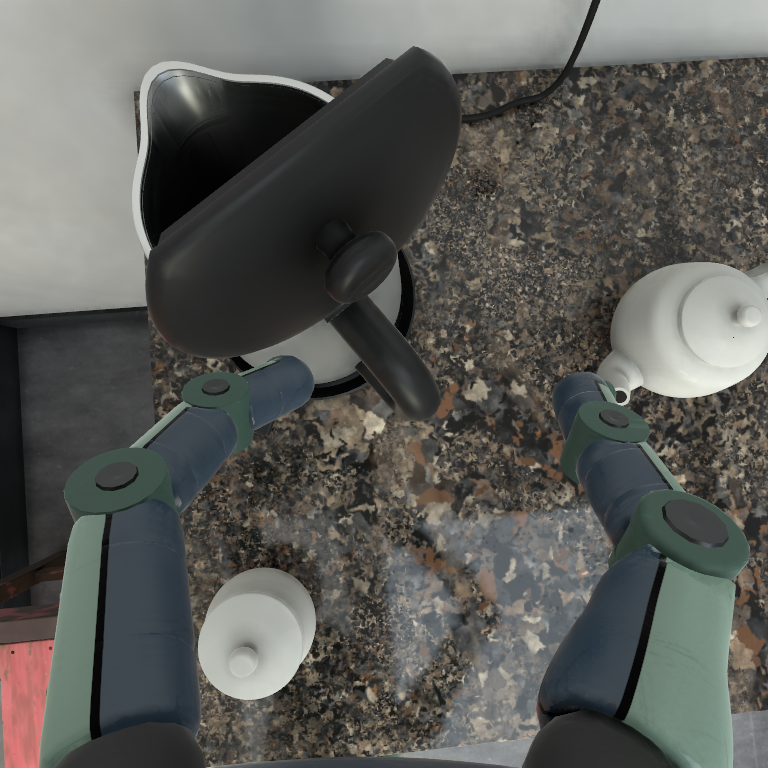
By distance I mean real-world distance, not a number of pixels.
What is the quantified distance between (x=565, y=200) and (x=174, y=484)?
0.47 meters

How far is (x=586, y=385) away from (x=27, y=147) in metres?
0.65

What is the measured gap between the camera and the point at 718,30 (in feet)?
1.38

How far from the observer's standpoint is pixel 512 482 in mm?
428

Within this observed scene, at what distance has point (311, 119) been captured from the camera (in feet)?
0.38

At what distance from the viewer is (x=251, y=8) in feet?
1.17

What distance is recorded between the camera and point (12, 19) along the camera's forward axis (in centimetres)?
34.8

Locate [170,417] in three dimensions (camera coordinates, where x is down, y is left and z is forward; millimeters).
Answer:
(5, 32, 70)

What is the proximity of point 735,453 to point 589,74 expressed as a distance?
0.39 metres

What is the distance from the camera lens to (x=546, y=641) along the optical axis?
1.385ft

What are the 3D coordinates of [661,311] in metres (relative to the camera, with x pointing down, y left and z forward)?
(-0.055, -0.211, 0.353)

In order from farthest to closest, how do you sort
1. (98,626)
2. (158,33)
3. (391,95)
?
(158,33) → (391,95) → (98,626)

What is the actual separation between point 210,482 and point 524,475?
0.29 metres

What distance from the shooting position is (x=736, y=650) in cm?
42.9

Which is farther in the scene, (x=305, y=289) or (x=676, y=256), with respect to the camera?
(x=676, y=256)

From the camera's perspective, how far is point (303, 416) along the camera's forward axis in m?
0.42

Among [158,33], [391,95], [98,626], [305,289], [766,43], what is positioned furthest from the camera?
[766,43]

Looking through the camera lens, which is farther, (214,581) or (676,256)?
(676,256)

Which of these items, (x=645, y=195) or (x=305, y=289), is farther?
(x=645, y=195)

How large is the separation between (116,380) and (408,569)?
1194 millimetres

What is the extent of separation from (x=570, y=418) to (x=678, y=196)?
47.9cm

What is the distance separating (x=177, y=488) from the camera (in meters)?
0.06

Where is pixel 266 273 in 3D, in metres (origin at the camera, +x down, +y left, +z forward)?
(-0.031, 0.033, 0.131)
